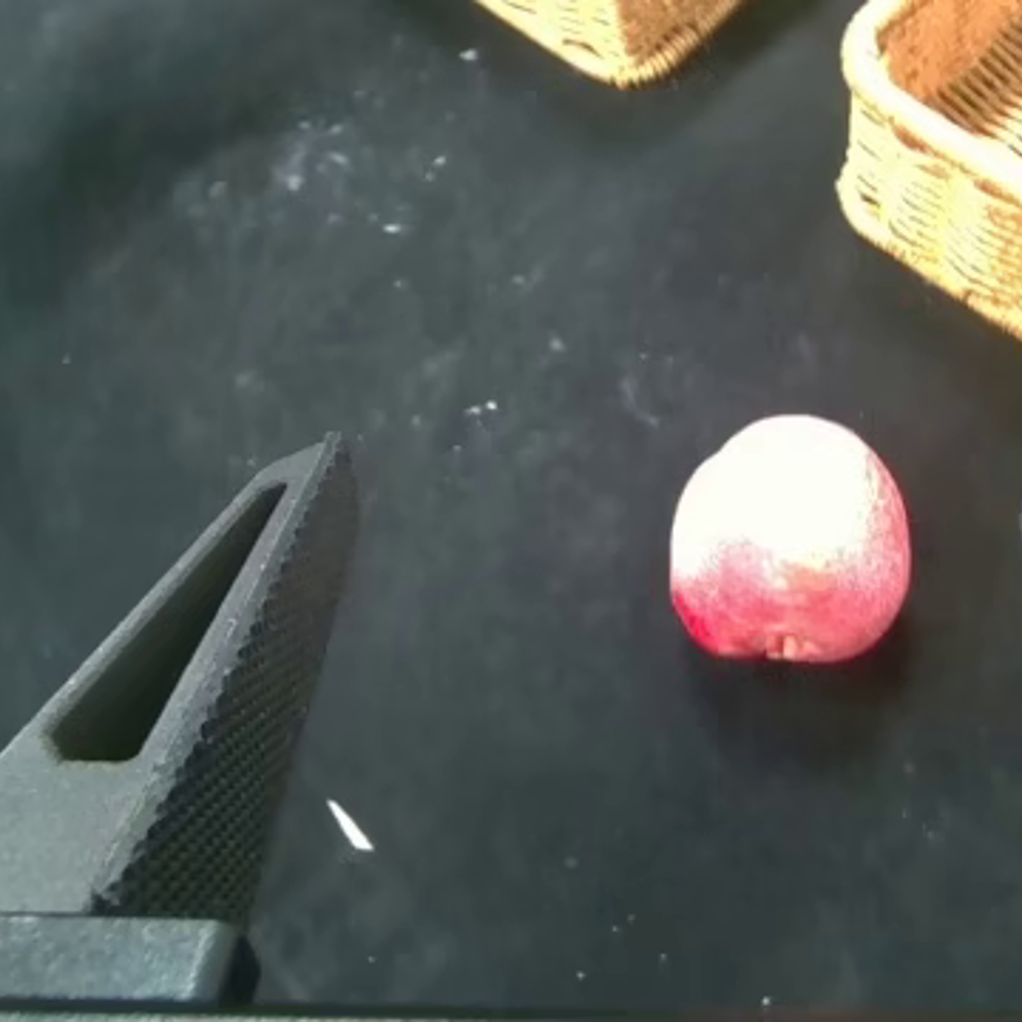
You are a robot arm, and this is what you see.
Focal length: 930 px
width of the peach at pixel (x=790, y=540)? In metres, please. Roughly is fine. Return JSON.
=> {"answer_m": 0.07}
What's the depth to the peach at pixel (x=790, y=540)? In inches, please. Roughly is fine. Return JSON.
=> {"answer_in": 9}
